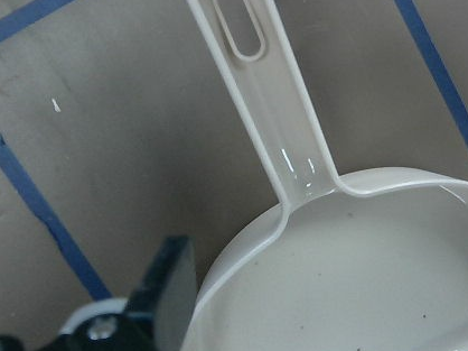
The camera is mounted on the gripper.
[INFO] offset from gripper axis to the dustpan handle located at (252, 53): left: 4.9 cm and up: 4.1 cm
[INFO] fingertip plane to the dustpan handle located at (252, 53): 14.9 cm
